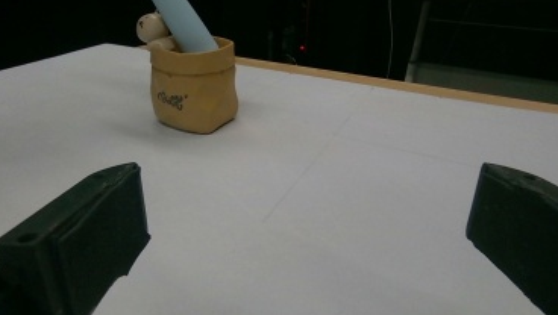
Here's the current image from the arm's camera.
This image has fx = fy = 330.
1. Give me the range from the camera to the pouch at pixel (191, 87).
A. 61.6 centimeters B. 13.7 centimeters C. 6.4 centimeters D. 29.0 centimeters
D.
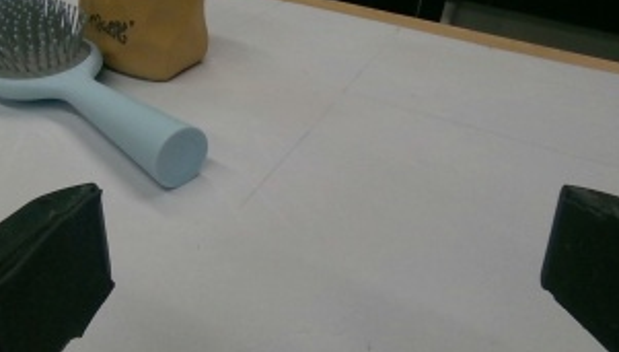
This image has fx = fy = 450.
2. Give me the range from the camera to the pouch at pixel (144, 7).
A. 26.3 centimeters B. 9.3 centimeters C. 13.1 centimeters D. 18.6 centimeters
A.
